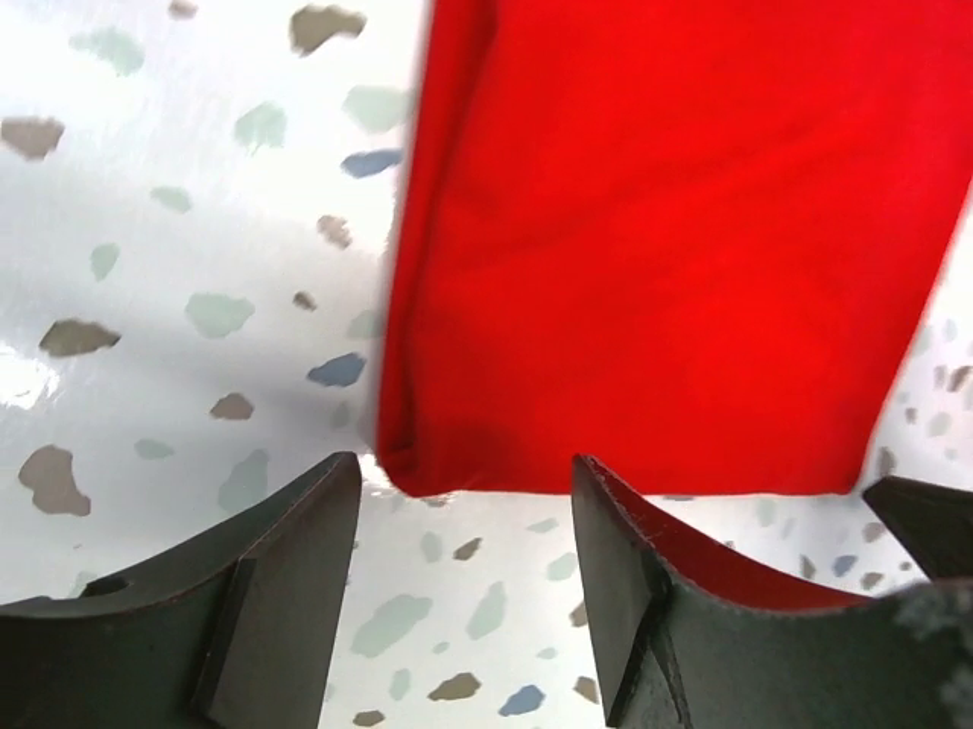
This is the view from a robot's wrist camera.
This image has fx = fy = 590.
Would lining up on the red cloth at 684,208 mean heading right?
yes

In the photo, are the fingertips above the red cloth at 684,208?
No.

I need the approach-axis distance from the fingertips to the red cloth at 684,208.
Still 8.7 centimetres.

